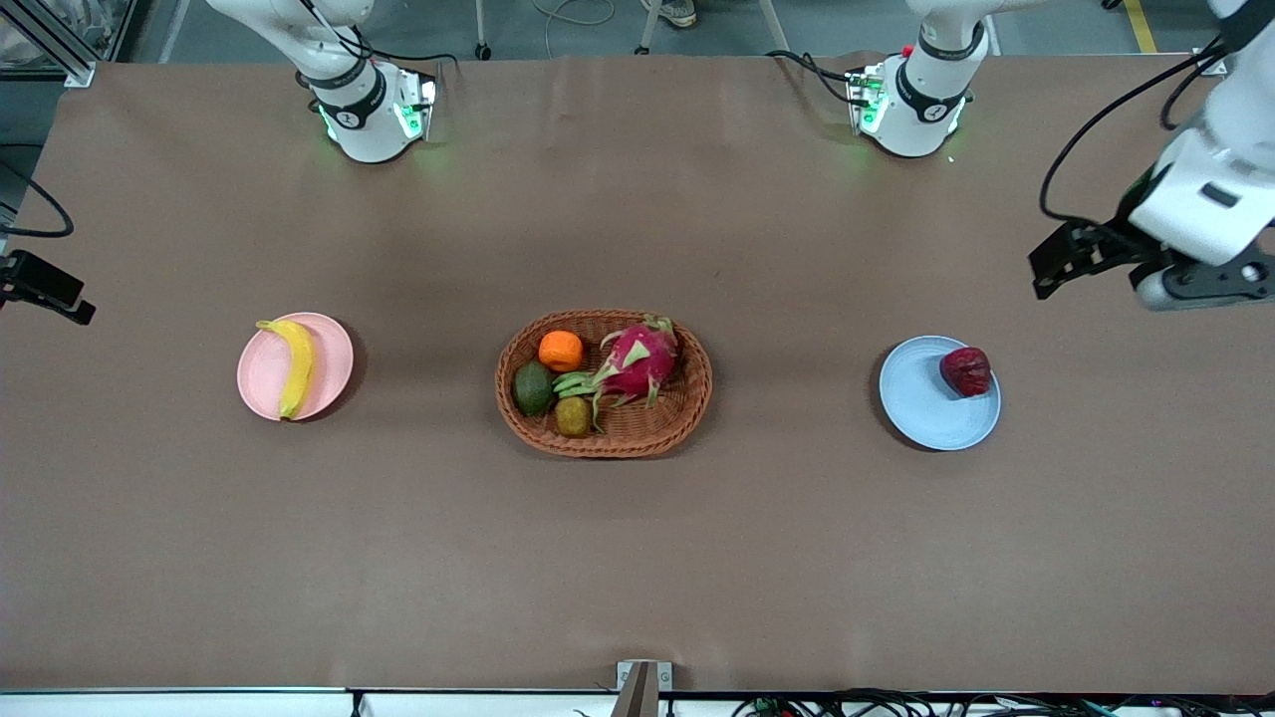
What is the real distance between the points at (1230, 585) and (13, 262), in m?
1.54
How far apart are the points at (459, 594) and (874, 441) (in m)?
0.70
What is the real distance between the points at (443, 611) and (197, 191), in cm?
95.3
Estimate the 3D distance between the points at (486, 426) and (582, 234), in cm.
40.0
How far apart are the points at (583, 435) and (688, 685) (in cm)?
39.9
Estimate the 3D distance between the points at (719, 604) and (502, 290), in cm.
65.0
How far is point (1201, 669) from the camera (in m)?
0.95
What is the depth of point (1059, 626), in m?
0.98
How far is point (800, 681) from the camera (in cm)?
95.7
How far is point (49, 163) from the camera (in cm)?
129.9
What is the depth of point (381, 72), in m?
1.20
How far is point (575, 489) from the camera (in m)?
1.06
